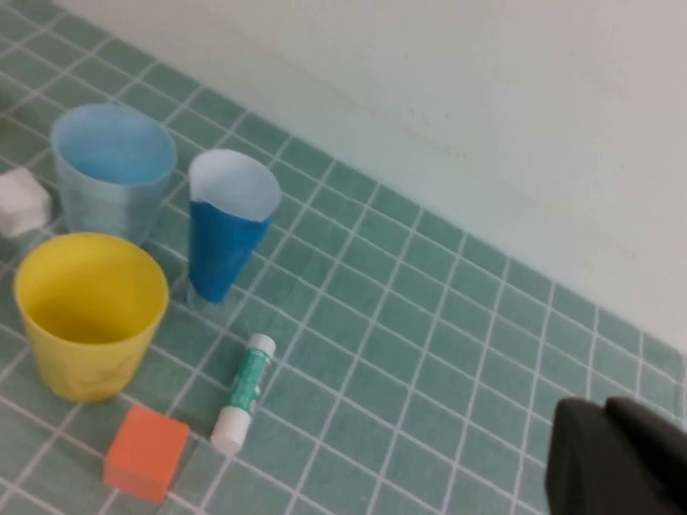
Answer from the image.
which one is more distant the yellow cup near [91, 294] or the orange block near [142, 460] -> the yellow cup
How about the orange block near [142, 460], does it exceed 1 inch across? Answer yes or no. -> yes
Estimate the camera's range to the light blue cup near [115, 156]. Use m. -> 0.48 meters
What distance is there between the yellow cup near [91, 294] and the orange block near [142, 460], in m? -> 0.12 meters
